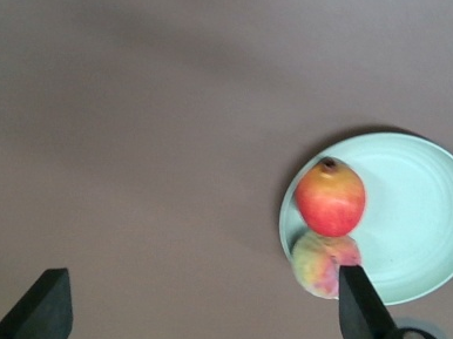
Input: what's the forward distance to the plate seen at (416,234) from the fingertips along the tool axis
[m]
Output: approx. 0.354 m
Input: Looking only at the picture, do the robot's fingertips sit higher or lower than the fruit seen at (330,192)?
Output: lower
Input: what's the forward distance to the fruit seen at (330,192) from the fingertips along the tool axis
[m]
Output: approx. 0.294 m
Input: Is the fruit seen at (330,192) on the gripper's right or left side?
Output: right
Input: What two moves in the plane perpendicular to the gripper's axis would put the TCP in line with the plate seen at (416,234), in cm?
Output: right 22.7 cm / down 12.9 cm
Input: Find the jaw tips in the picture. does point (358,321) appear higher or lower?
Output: lower
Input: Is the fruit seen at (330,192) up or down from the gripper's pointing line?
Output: down
